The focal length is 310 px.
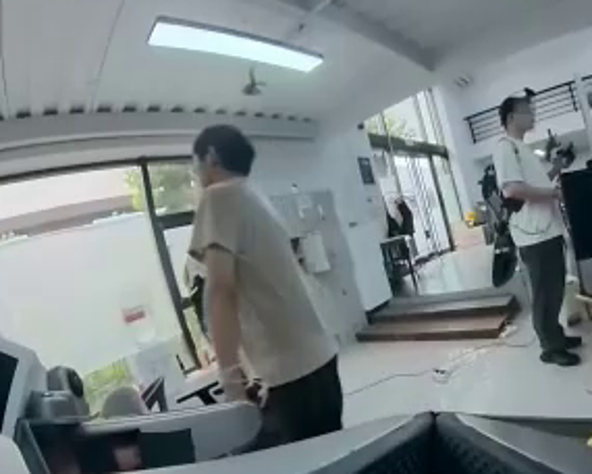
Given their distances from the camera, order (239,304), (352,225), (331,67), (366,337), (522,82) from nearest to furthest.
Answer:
(239,304) < (331,67) < (366,337) < (352,225) < (522,82)

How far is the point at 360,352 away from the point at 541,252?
88.53 inches

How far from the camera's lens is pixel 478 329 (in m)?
2.335

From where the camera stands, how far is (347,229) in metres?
3.860

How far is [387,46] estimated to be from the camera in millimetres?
2372

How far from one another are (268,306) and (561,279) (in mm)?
1706

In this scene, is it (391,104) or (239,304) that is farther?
(391,104)

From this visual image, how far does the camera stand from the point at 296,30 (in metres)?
2.365

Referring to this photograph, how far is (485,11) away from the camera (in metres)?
2.067

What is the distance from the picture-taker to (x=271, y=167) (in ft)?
12.800

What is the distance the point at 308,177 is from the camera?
4.179 metres

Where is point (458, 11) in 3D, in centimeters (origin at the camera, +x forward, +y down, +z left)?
(210.7, -195.5, -114.7)

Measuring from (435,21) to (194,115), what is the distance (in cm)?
246.4

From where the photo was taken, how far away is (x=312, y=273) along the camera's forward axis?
3.432 meters

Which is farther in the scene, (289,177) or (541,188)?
(289,177)

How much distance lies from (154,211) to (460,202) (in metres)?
6.242

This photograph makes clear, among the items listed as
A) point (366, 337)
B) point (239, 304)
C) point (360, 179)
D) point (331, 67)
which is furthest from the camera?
point (360, 179)

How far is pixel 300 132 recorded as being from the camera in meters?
4.100

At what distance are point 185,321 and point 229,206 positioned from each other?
8.761ft

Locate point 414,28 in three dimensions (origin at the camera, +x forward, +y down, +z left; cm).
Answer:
(235.9, -184.6, -85.5)

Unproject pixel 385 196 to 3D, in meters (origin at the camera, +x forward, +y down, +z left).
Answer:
(5.443, -0.740, -1.528)

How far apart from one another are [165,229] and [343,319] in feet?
6.894
